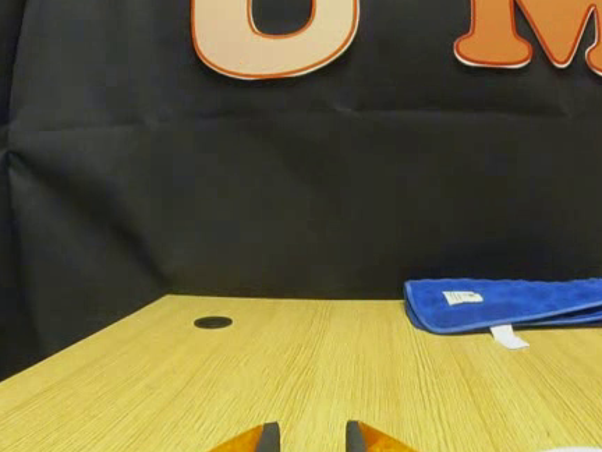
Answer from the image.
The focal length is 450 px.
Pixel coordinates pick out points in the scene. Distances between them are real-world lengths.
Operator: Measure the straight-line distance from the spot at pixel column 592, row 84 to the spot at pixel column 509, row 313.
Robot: About 41.7 centimeters
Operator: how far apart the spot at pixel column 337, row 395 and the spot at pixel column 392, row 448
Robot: About 30.8 centimeters
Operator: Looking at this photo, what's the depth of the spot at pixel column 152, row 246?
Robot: About 73.2 centimeters
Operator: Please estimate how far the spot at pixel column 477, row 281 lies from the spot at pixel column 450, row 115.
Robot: About 29.9 centimeters
